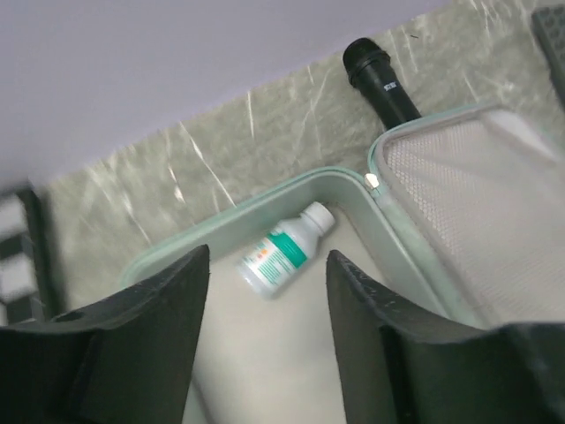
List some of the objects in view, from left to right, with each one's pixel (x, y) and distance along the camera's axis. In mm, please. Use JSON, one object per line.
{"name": "black and white object", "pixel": [25, 283], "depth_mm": 351}
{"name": "white pill bottle", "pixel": [274, 261], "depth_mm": 308}
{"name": "black microphone", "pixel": [368, 67], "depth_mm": 371}

